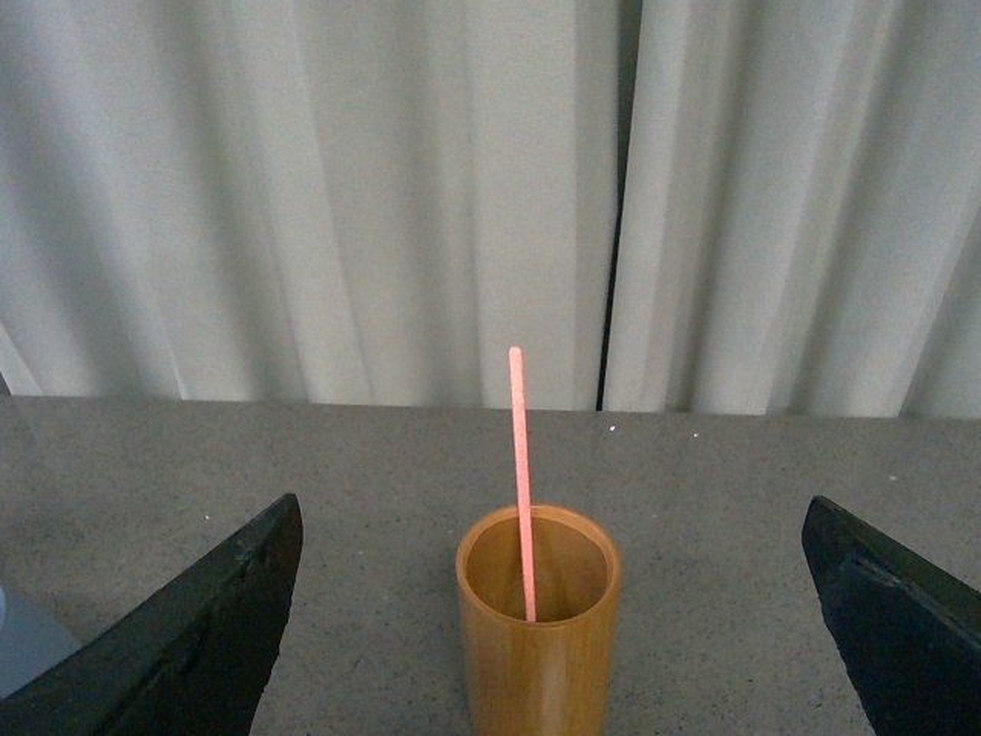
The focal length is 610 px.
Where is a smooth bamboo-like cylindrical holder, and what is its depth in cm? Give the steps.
Location: (537, 675)
Edges: (462, 620), (613, 620)
Apparent span = 613 - 462 = 151 px
Real span: about 7.2 cm
Distance = focal length * real span / apparent span = 610 * 7.2 / 151 = 29.1 cm
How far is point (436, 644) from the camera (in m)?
0.406
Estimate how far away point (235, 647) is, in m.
0.079
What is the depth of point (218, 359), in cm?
66.2
